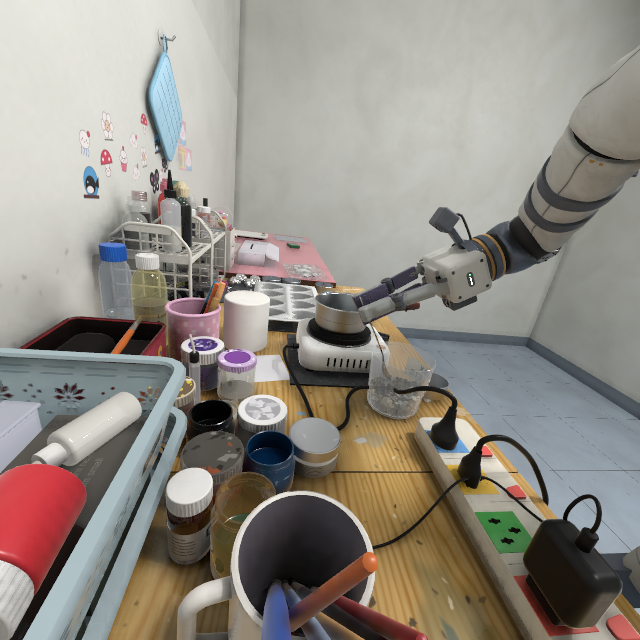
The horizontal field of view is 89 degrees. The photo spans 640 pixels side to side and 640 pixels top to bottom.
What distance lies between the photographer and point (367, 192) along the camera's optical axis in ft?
7.42

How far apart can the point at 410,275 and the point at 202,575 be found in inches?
15.42

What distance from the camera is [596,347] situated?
90.37 inches

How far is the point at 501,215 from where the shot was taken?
2437mm

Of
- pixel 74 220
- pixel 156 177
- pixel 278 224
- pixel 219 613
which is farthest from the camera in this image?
pixel 278 224

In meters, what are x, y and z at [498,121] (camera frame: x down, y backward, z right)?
(-1.345, -2.188, 1.210)

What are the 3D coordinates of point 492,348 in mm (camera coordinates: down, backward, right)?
(244, -2765, 1478)

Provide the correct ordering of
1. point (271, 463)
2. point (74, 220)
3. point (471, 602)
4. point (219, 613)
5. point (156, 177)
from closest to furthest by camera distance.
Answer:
point (219, 613) < point (471, 602) < point (271, 463) < point (74, 220) < point (156, 177)

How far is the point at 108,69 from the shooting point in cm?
52.3

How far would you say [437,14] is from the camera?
1925 millimetres

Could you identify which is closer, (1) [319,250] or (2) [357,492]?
(2) [357,492]

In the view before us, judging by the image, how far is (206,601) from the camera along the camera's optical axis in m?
0.17

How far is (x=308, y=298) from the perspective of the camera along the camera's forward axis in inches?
33.12

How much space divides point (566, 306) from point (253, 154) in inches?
102.68

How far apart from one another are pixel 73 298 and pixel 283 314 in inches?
14.56

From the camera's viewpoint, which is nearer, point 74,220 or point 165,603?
point 165,603

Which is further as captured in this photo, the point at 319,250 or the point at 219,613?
the point at 319,250

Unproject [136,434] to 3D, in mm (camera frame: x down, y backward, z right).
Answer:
(95, -268, -153)

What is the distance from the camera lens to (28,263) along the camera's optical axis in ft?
1.26

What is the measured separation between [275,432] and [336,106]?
225.1cm

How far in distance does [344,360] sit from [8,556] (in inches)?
17.02

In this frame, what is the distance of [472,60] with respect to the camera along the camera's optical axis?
6.679ft

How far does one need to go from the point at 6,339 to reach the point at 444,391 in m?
0.50
